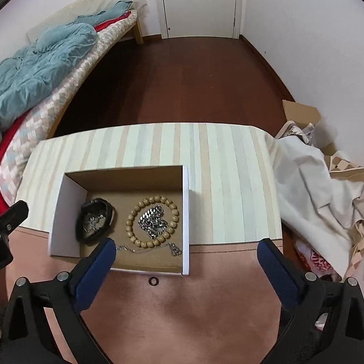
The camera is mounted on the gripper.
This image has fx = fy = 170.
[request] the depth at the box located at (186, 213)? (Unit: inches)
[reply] approx. 6.8 inches
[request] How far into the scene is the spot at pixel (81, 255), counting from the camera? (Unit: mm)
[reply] approx. 224 millimetres
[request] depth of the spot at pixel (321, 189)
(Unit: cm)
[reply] approx. 43.9 centimetres
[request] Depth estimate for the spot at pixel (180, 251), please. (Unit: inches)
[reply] approx. 8.7 inches
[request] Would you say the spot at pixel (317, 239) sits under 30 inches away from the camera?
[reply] yes
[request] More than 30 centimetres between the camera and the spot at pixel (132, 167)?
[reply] no
